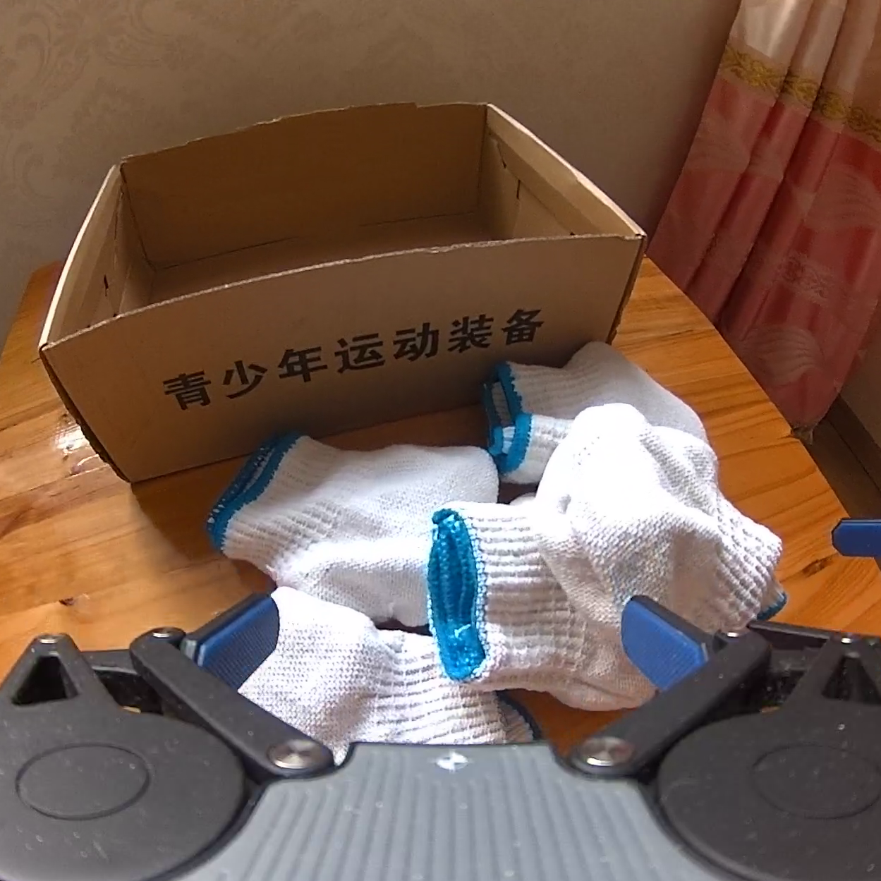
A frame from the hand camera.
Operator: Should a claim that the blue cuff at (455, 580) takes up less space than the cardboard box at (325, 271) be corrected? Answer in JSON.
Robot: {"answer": "no"}
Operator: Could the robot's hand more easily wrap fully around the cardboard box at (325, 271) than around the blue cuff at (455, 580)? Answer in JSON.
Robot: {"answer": "no"}
